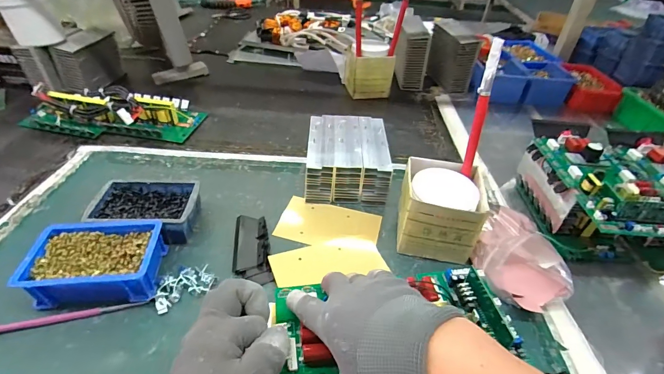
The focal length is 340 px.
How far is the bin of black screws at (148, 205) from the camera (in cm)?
52.6
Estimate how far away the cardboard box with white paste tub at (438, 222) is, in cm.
51.6
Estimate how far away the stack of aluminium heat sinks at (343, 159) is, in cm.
63.8
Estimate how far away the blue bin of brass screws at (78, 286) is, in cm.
44.5
